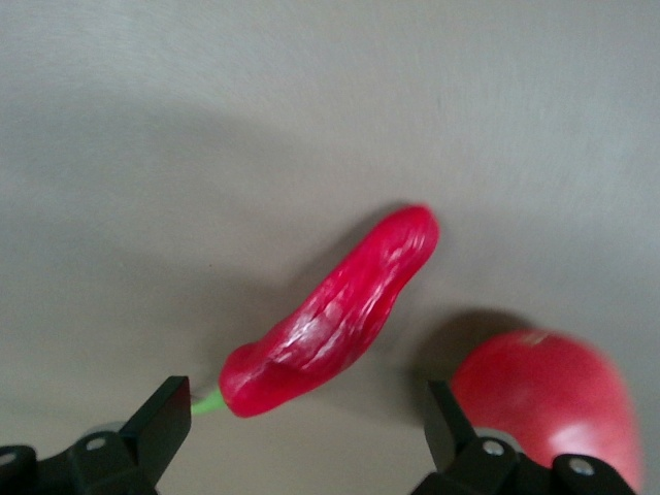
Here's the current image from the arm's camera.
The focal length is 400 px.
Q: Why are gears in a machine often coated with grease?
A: Grease reduces friction and wear between the moving teeth.
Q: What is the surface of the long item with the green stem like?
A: Shiny and wrinkled
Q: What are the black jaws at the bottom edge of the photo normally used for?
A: They are used for gripping and picking up objects.
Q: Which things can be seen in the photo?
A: A red chili pepper, a round red object and black gripper fingers are in view on a plain greyish surface.
Q: how far is the red chili @ <336, 309> from the spot at pixel <621, 180> in real life
Measure in cm.
A: 14.7
